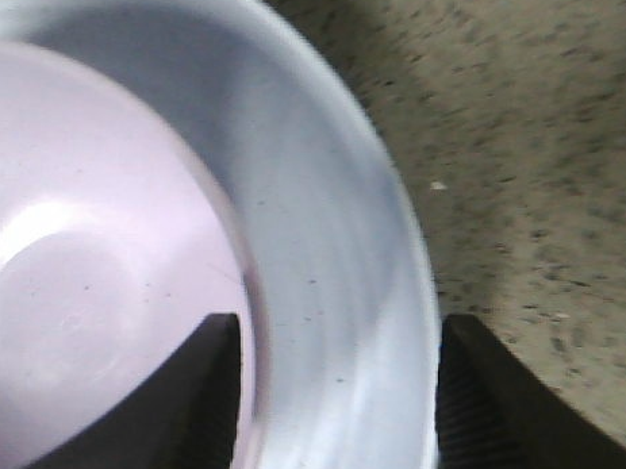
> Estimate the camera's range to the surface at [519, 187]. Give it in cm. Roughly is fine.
17 centimetres.
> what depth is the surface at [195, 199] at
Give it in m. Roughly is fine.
0.16 metres.
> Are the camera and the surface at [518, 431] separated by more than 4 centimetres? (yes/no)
Yes.
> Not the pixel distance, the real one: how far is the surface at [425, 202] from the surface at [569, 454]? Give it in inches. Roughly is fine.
4 inches.
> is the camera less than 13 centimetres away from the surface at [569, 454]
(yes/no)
Yes.
